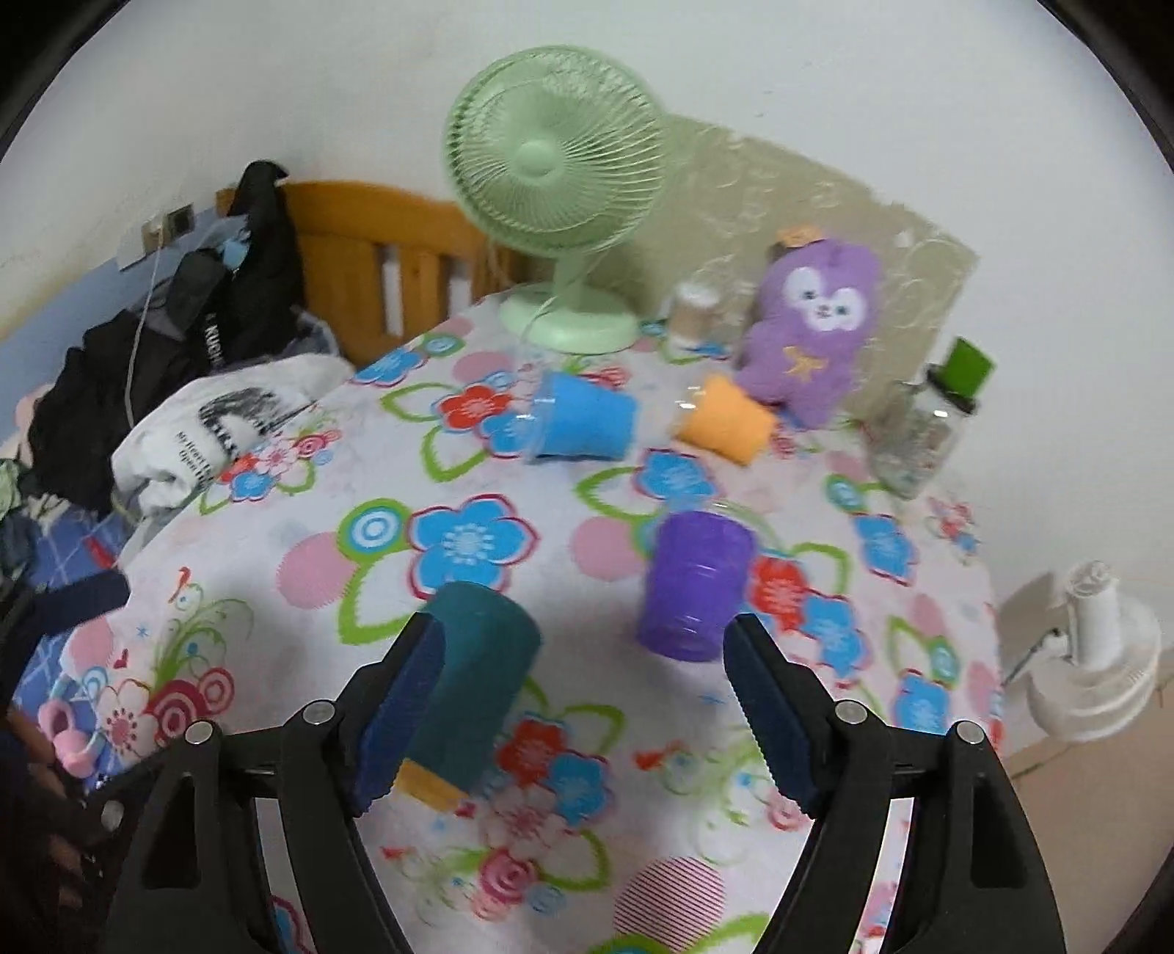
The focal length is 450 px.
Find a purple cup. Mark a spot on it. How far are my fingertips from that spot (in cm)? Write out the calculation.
Where the fingertips would meet: pixel (587, 626), depth ≈ 12.9 cm
Purple cup: pixel (698, 571), depth ≈ 24.3 cm
Ahead = object depth - fingertip depth = 24.3 - 12.9 = 11.4 cm
Right of the fingertips ≈ 6.2 cm
Down from the fingertips ≈ 0.2 cm
Distance = √(ahead² + right² + down²) = √(11.4² + 6.2² + 0.2²) = 13.0 cm
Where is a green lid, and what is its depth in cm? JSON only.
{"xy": [963, 372], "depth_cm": 31.4}
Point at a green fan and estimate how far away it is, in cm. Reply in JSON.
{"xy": [556, 137], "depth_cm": 28.4}
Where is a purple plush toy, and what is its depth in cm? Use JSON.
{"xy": [817, 296], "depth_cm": 39.9}
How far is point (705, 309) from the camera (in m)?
0.500
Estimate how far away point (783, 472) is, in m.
0.405
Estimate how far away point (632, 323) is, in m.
0.523
